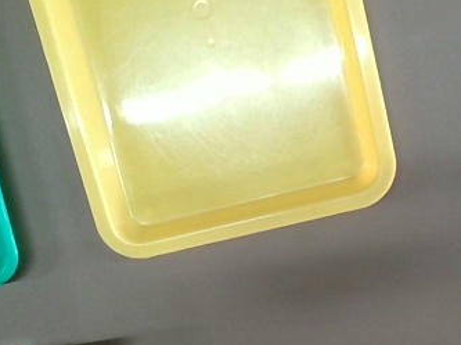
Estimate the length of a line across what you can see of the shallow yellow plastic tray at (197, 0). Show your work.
Actual span ≈ 26.2 cm
Edges: (52, 72), (362, 6)
Span in the image = √((362 - 52)² + (72 - 6)²) = 317 px
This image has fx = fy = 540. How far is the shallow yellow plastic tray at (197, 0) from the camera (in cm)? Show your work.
Depth = focal length × actual span / span in the image = 540 × 26.2 / 317 = 44.6 cm
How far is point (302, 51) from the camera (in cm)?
46.9
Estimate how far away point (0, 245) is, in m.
0.489
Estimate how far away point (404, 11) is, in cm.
46.6
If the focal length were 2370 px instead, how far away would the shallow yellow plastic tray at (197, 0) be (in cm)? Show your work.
Depth = focal length × actual span / span in the image = 2370 × 26.2 / 317 = 195.9 cm
